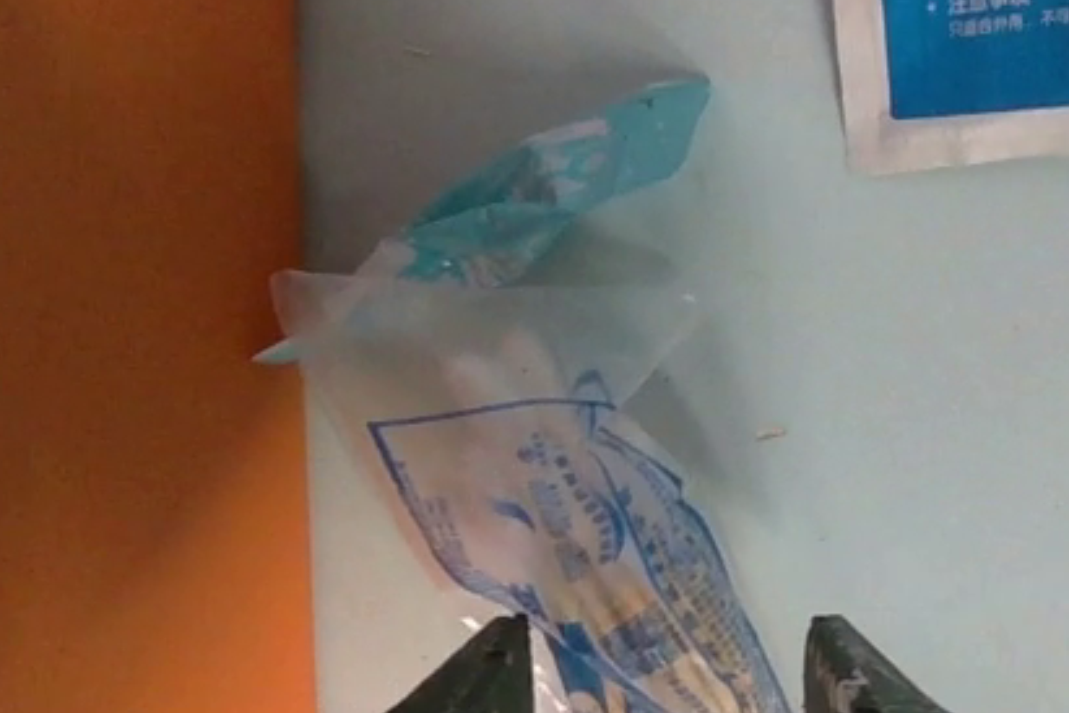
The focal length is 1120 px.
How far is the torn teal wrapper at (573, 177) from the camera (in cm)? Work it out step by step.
Actual size: about 4.6 cm
Opposite edges: (419, 281), (709, 87)
Size in pixels = sqrt((709 - 419)^2 + (281 - 87)^2) = 349 px
Depth = focal length * actual size / size in pixels = 1120 * 4.6 / 349 = 14.8 cm
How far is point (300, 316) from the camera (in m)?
0.15
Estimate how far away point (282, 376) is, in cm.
17.3
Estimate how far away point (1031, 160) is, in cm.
13.8
